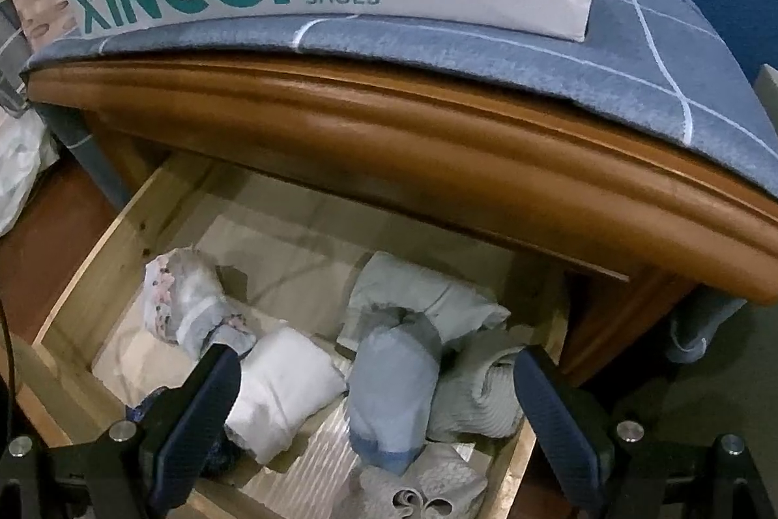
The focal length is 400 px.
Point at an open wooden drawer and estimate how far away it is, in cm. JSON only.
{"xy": [77, 287], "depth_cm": 26.6}
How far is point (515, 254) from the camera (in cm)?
32.4
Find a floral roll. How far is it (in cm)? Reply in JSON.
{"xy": [181, 300], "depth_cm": 28.3}
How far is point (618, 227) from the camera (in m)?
0.098
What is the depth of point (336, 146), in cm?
12.3
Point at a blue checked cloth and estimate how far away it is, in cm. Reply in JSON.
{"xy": [611, 46], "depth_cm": 12.5}
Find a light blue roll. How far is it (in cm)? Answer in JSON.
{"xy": [393, 385], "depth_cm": 21.5}
